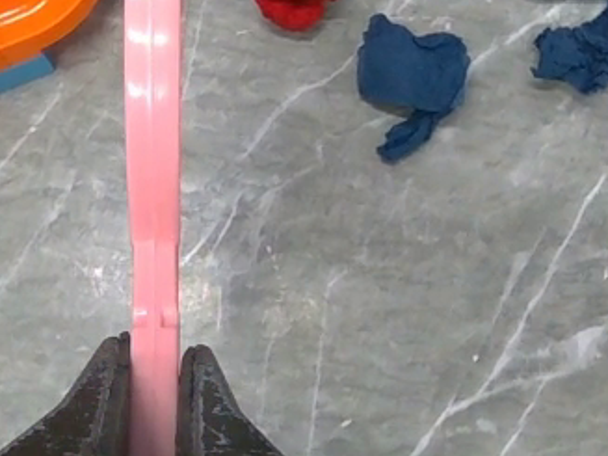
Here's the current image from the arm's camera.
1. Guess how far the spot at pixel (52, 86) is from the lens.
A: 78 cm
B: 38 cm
B
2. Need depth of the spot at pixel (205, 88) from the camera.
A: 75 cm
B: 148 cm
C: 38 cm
C
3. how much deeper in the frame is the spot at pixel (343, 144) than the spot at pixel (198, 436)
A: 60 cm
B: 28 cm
B
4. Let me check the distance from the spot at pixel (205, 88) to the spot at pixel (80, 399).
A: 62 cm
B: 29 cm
B
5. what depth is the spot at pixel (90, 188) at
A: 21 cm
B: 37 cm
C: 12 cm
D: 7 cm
B
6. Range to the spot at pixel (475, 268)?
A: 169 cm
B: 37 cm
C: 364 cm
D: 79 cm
B
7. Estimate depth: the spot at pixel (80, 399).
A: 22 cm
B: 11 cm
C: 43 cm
B
